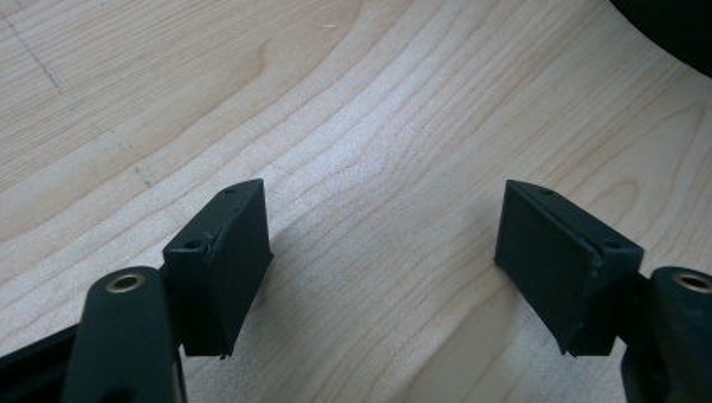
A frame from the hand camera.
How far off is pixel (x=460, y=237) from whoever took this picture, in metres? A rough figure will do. It's about 0.11 m away.
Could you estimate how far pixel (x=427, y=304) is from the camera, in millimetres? Pixel (x=427, y=304) sits about 103 mm away.
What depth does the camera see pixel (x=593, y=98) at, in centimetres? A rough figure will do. Estimated at 14 cm.
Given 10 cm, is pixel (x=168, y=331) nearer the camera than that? Yes
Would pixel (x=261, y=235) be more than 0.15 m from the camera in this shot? No
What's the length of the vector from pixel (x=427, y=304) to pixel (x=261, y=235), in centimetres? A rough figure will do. Roughly 5 cm.
